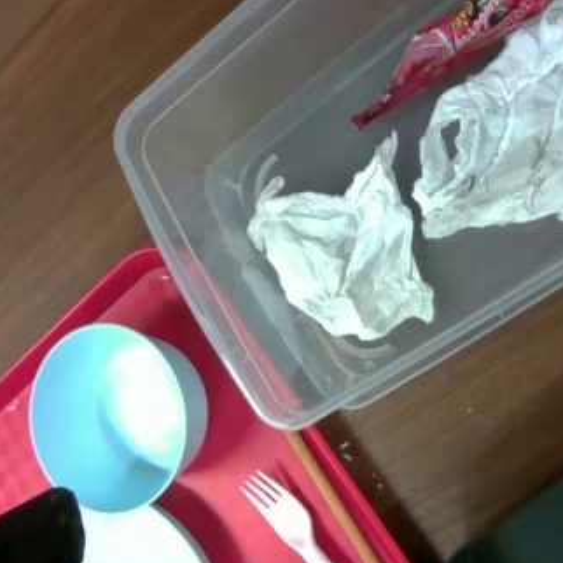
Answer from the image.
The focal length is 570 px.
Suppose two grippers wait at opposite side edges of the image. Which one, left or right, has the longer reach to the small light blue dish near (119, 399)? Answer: right
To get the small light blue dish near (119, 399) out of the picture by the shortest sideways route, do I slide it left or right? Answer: left
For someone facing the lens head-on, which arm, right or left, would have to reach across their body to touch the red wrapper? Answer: right
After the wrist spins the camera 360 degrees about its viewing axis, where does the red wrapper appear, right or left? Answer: right
